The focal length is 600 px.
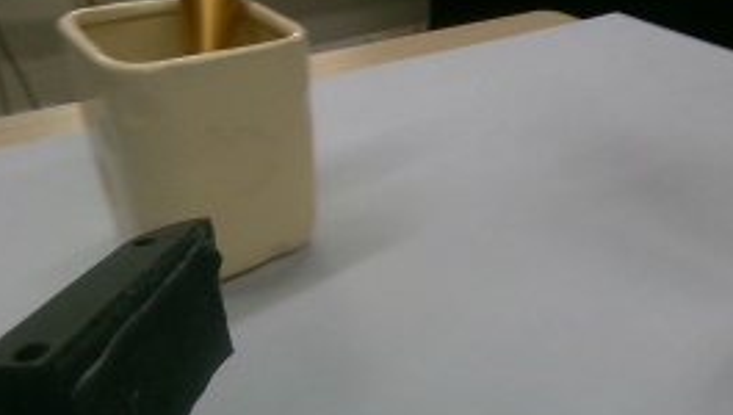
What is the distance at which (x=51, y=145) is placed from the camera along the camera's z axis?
396 millimetres

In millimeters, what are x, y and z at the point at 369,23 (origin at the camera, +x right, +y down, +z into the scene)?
(12, -575, 1883)

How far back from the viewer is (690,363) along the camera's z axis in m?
0.24

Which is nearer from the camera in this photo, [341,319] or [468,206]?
[341,319]

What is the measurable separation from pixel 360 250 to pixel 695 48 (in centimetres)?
47.1

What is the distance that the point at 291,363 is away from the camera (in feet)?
0.81

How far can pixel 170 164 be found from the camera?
238mm

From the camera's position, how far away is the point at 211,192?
0.25 m

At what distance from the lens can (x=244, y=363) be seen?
0.25 meters

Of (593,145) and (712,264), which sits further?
(593,145)

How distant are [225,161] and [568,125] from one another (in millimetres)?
274

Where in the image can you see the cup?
(195, 131)

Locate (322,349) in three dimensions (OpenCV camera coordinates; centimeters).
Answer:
(-1.8, 5.9, 25.2)

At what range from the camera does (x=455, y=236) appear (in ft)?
1.03

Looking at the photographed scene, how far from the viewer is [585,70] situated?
0.52 meters

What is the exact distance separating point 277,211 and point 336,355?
0.07 meters

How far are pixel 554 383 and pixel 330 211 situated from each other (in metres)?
0.15

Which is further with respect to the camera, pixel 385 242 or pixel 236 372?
pixel 385 242
